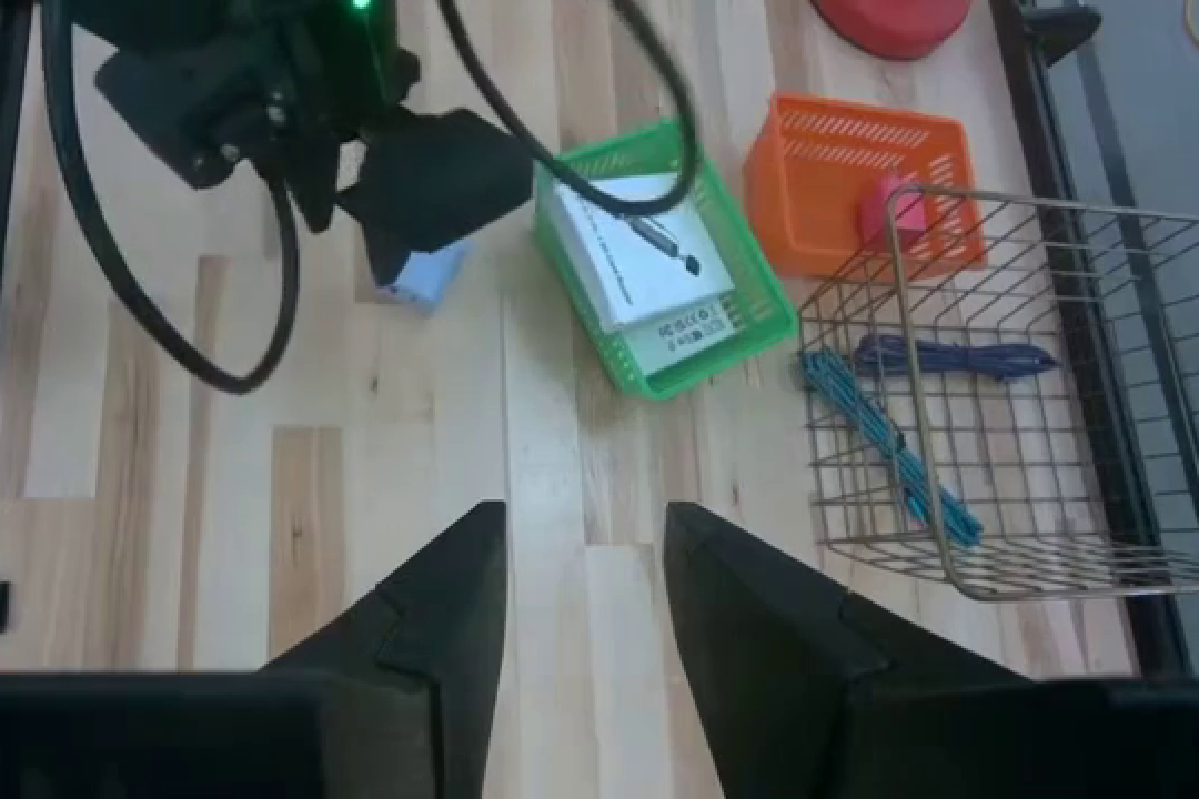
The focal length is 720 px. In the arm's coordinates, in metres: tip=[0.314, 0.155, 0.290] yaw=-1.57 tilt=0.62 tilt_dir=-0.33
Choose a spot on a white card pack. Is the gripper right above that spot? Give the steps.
White card pack: pixel (640, 249)
Where the gripper would land: (413, 557)
Error right in the picture ≈ 0.115 m
Error up in the picture ≈ 0.168 m
Picture right, in the arm's axes = (cos(yaw), sin(yaw)) = (cos(-1.57), sin(-1.57)) = (0.001, -1.000)
Picture up, in the arm's axes = (-sin(yaw), cos(yaw)) = (1.000, 0.001)
Move = error right × picture right + error up × picture up = 0.115 × (0.001, -1.000) + 0.168 × (1.000, 0.001) = (0.168, -0.115) m
Goal = tip + move = (0.314, 0.155) + (0.168, -0.115) = (0.482, 0.040) m
Distance to move = √(0.168² + (-0.115)²) = 0.204 m
Lined up (within 0.02 m)? 0.204 ≥ 0.02, so no
